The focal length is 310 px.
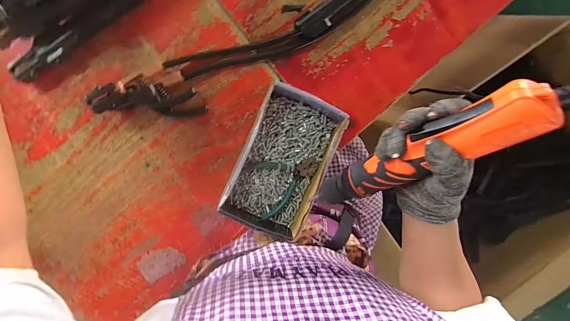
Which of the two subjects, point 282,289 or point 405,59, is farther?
point 405,59

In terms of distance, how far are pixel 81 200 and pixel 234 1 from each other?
36.4 cm

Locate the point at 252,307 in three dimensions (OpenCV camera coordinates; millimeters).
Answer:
(-30, 135, 281)

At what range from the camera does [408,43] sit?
1.606 ft

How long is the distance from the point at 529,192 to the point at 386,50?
2.572ft

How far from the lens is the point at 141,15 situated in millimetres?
432

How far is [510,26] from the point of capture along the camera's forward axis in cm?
73.5

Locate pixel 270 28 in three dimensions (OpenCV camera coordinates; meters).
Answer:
(-0.021, -0.196, 0.456)

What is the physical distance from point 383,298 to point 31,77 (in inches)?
20.20

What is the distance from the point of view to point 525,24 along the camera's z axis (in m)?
0.72

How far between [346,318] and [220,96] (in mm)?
333

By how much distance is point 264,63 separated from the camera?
1.524ft

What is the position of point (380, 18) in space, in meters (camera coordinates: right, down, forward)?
(0.149, -0.220, 0.478)

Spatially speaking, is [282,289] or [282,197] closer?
[282,289]

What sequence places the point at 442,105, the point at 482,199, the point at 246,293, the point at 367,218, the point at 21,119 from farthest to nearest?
the point at 482,199 > the point at 367,218 > the point at 21,119 > the point at 246,293 > the point at 442,105

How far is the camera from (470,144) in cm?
24.7

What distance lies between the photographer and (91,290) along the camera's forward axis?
0.46m

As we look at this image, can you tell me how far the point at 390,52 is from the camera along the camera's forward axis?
488 mm

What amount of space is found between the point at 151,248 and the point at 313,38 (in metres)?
0.40

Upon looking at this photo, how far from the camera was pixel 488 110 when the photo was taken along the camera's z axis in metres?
0.23

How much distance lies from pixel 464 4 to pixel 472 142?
363 mm

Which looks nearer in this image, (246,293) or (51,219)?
(246,293)

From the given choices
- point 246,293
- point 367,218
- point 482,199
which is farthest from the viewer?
point 482,199
